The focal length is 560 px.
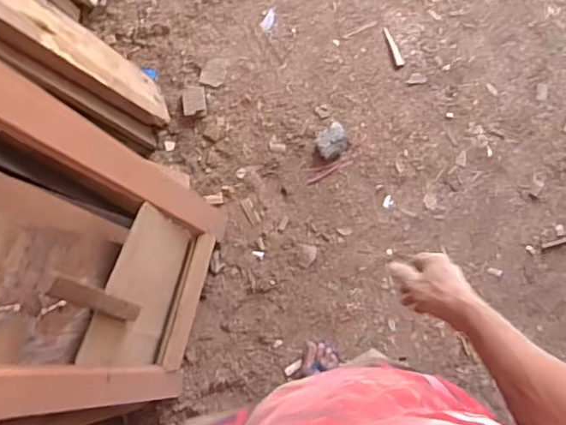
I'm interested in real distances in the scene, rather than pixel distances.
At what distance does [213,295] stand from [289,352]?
24.6cm

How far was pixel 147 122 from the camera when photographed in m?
1.405

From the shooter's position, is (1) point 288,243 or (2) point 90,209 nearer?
(2) point 90,209

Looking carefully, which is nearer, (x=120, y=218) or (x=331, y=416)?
(x=331, y=416)

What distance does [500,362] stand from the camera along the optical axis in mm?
589

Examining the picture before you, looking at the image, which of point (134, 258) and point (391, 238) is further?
point (391, 238)

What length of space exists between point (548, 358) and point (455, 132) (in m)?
1.087

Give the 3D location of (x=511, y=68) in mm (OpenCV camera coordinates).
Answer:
(638, -401, 1604)

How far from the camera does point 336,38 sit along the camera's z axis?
5.272ft

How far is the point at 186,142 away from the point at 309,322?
0.583 metres

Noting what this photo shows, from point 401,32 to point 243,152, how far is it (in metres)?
0.566

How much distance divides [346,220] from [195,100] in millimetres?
526

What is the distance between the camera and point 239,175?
1.519 m

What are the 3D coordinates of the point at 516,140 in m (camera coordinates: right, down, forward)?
(0.637, -0.198, 1.568)

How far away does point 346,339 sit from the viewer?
4.814 ft

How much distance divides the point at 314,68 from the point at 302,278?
58.8 cm

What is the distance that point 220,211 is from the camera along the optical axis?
1496 mm

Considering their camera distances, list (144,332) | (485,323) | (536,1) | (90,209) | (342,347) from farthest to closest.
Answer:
(536,1), (342,347), (144,332), (90,209), (485,323)

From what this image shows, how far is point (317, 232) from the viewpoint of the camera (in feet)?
4.921

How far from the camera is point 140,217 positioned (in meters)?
1.109

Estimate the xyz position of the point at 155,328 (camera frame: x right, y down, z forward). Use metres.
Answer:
(-0.299, 0.272, 1.306)

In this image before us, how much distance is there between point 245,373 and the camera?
143.1cm

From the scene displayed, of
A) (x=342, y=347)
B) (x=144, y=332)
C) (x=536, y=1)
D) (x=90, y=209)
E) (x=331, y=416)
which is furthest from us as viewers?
(x=536, y=1)
